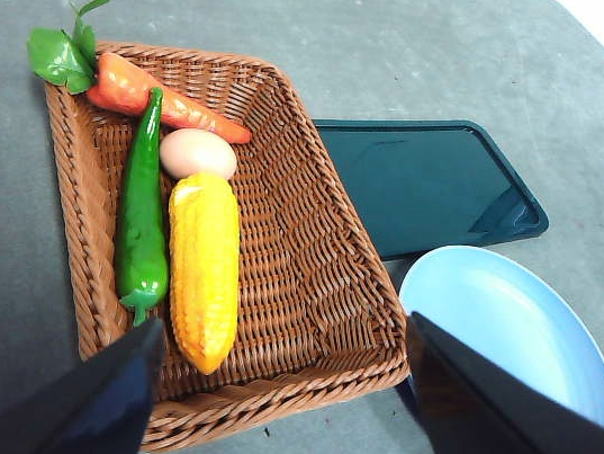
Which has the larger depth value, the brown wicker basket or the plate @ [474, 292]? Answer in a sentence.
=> Of the two, the brown wicker basket and the plate @ [474, 292], the farther is the plate.
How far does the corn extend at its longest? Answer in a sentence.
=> The longest side of the corn is approximately 5.4 inches.
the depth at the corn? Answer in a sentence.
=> The corn is at a depth of 13.6 inches.
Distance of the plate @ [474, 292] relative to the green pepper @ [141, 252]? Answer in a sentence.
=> In the real scene, the green pepper @ [141, 252] and the plate @ [474, 292] are separated by 11.9 inches, point to point.
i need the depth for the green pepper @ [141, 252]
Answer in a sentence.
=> Measured from the camera, the green pepper @ [141, 252] is 12.6 inches away.
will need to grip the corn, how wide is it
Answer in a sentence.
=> The corn measures 1.6 inches across.
